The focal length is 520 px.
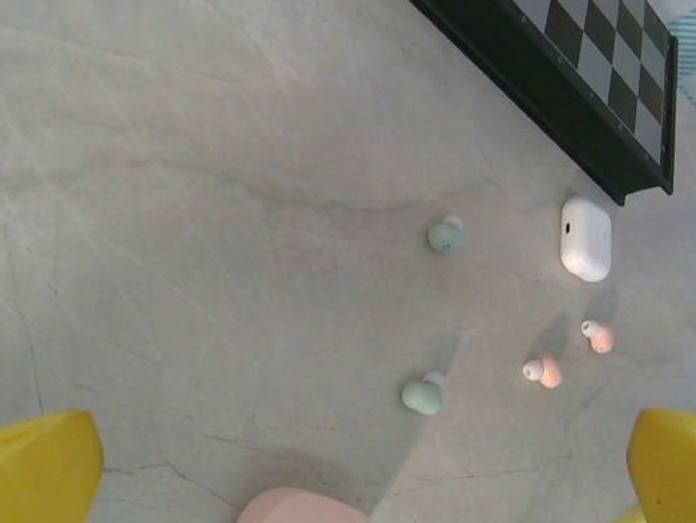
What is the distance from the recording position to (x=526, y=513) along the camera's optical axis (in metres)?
0.310

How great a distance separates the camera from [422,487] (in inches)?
10.53

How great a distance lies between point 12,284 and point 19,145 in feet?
0.163

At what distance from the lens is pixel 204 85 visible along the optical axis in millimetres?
232

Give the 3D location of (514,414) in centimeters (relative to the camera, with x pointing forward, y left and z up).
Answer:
(31.7, -10.1, -9.3)

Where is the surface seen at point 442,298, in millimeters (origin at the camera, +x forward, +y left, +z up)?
(297, -54, -21)

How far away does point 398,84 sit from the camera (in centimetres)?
30.5

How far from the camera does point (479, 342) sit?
1.015ft

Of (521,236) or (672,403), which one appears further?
(672,403)

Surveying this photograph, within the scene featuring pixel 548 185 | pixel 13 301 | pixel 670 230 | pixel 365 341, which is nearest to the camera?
pixel 13 301

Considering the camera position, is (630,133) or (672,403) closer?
(630,133)

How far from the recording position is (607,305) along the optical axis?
15.83 inches

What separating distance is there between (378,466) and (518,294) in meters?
0.149

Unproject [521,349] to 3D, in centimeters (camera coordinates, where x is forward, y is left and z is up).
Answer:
(33.1, -11.0, -5.6)

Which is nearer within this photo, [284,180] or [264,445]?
[264,445]

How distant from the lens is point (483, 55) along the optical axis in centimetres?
34.7

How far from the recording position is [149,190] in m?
0.211

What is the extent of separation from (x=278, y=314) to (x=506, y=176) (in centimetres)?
19.8

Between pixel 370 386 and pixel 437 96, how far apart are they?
0.183 metres

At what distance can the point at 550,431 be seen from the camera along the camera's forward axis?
0.335 meters

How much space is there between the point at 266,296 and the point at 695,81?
62.1 cm

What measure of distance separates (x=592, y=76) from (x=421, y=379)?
0.255 meters

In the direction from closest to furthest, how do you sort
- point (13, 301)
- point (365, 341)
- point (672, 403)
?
point (13, 301) < point (365, 341) < point (672, 403)
